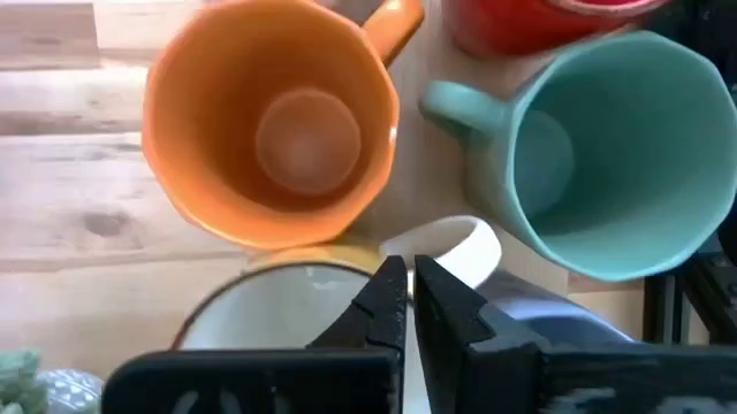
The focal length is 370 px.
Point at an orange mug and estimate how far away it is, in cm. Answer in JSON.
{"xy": [271, 127], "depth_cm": 21.4}
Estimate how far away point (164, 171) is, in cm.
12.9
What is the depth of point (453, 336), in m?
0.066
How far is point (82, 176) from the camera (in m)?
0.267
